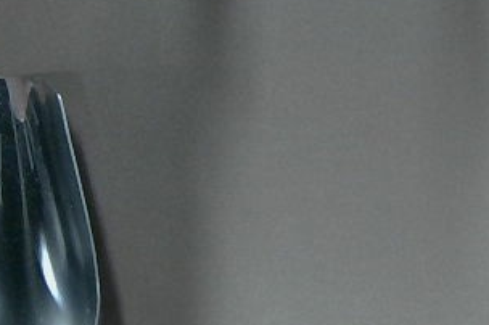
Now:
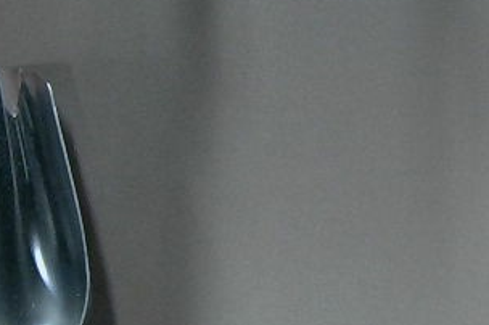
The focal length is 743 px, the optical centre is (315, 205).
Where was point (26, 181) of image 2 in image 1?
[35, 193]
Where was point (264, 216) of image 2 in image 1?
[278, 230]
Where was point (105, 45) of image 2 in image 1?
[116, 54]
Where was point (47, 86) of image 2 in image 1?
[57, 95]
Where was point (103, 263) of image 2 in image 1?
[113, 276]
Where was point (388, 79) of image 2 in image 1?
[407, 91]
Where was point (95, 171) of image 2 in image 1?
[105, 182]
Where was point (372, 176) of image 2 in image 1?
[389, 190]
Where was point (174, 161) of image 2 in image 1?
[186, 173]
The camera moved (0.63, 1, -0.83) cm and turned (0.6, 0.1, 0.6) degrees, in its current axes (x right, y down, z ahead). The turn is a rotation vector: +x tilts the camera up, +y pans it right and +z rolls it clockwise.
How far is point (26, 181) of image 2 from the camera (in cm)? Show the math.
Same point in image 1: (35, 193)
Lens distortion: small
With the camera's turn undone = (35, 193) rotated by (-0.6, -0.1, -0.6) degrees = (33, 204)
Shift in y = 204 − 181 = 23 px
Pixels from centre = 204 − 205 = -1 px
Depth = (focal length × move down − pixels from centre × move ahead) ÷ shift = (743 × 1 − (-1) × (-0.83)) ÷ 23 = (743 − 0.83) ÷ 23 = 742.17 ÷ 23 = 32.3 cm
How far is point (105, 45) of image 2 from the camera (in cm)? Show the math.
Same point in image 1: (116, 54)
Lens distortion: small
With the camera's turn undone = (116, 54) rotated by (-0.6, -0.1, -0.6) degrees = (113, 64)
Shift in y = 64 − 45 = 19 px
Pixels from centre = 64 − 205 = -141 px
Depth = (focal length × move down − pixels from centre × move ahead) ÷ shift = (743 × 1 − (-141) × (-0.83)) ÷ 19 = (743 − 117.03) ÷ 19 = 625.97 ÷ 19 = 32.9 cm
